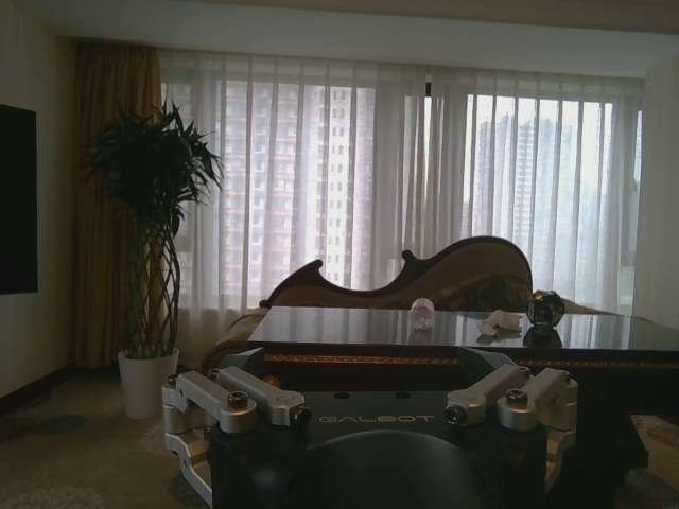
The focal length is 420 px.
which one is more distant the table at column 446, row 345 or the tissue at column 502, row 320
Options: the tissue | the table
the tissue
How much further from the camera does the surface at column 255, row 87 appear to be than the surface at column 580, row 41?
Options: 0.61 meters | 0.28 meters
0.61 meters
Estimate depth: the dark crumpled wrapper at column 546, row 308.
Options: 0.11 meters | 1.12 meters | 0.24 meters | 0.52 meters
1.12 meters
